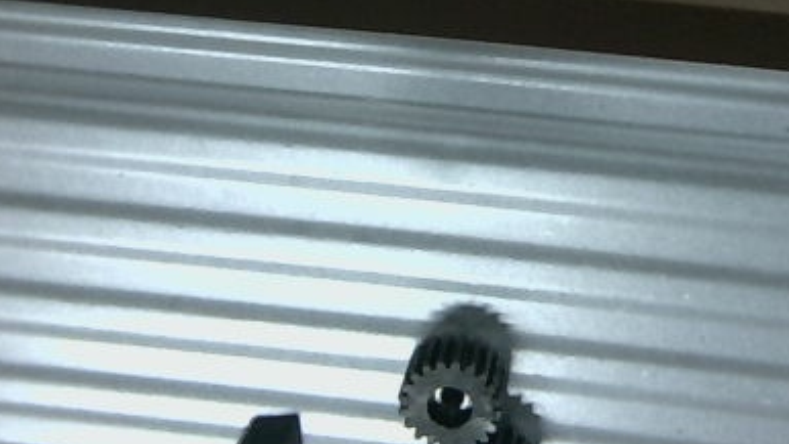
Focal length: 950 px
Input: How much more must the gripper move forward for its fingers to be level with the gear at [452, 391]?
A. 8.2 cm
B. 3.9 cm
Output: B.
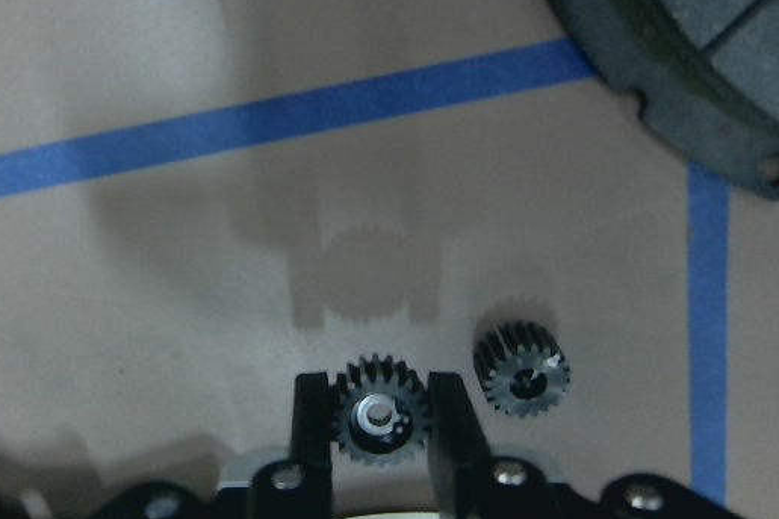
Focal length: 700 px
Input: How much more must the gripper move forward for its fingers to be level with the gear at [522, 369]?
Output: 1.3 cm
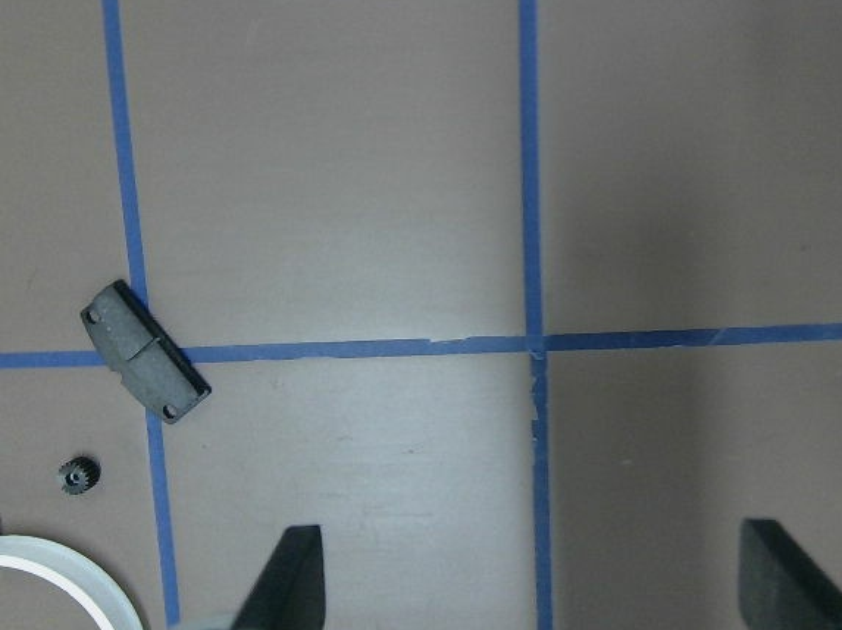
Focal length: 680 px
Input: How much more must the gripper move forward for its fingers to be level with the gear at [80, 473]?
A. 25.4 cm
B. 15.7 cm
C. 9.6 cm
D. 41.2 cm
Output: A.
